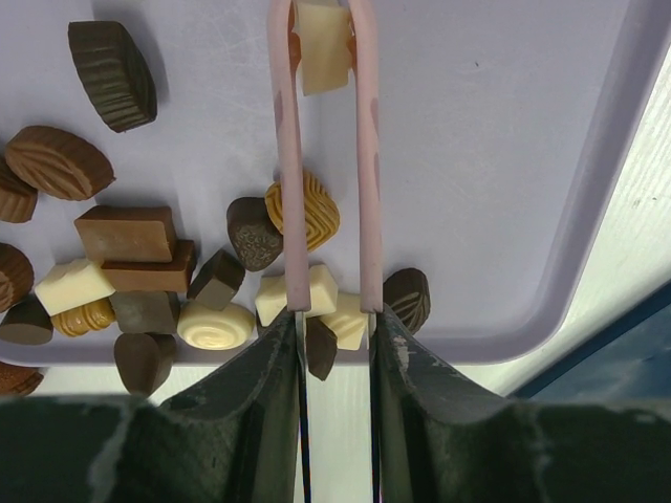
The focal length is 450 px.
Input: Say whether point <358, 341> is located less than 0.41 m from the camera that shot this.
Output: yes
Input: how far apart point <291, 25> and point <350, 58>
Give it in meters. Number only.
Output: 0.020
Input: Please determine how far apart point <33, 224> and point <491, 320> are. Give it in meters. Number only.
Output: 0.225
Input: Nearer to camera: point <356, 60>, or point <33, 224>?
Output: point <356, 60>
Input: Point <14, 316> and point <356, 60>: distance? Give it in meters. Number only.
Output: 0.201
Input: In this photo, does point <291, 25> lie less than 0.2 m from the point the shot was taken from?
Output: yes
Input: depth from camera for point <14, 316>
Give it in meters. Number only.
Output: 0.217
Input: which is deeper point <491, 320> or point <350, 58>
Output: point <491, 320>
